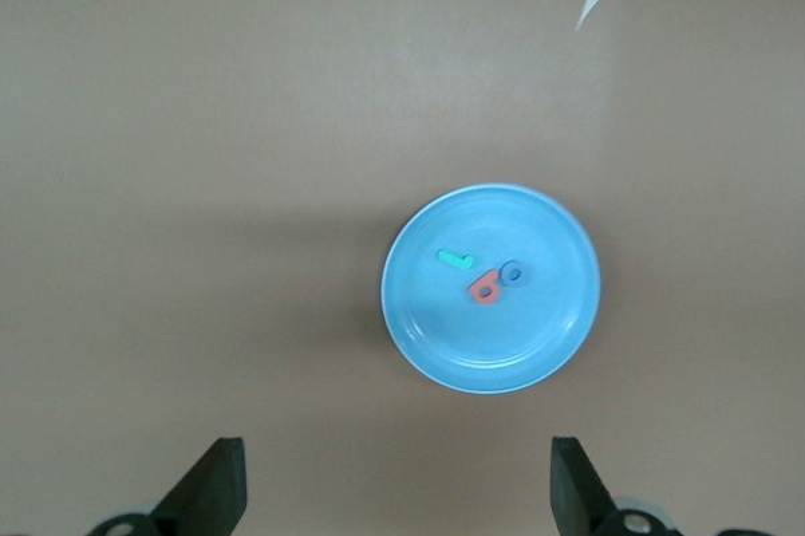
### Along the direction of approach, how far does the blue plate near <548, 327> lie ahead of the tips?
32.9 centimetres.

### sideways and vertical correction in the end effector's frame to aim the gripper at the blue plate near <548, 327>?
Right 12.0 centimetres, then down 3.8 centimetres.

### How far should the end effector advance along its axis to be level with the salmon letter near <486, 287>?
32.6 centimetres.

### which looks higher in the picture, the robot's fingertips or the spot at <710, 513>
The robot's fingertips.

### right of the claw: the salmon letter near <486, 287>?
Yes.

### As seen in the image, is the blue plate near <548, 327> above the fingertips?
Yes.

